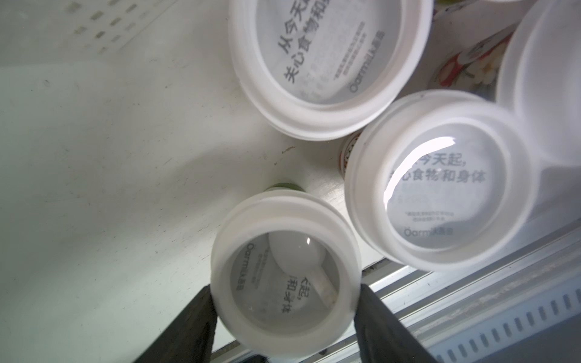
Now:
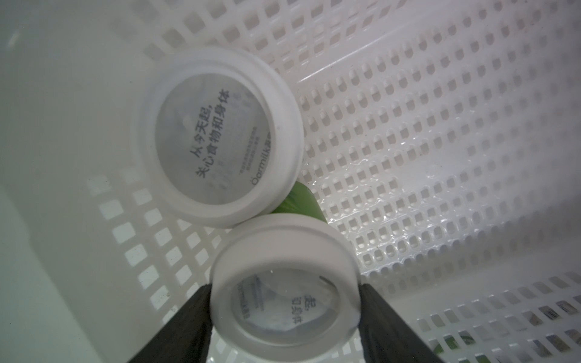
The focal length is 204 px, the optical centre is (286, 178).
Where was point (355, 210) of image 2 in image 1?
out of view
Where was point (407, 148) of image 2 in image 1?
out of view
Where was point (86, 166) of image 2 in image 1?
out of view
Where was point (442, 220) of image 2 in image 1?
out of view
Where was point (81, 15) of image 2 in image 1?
out of view
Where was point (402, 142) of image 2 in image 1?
out of view
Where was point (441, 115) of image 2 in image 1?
out of view
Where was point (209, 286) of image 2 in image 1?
on the gripper
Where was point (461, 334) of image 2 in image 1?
out of view
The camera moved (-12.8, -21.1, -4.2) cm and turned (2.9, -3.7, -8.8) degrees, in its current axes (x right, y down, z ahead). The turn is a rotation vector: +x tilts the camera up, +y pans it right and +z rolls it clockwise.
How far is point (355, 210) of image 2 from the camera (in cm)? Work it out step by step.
Match in image 1: out of view, so can't triangulate
Estimated depth ≈ 16.1 cm
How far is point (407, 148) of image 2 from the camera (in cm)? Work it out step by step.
Match in image 1: out of view, so can't triangulate
Estimated depth ≈ 15.0 cm
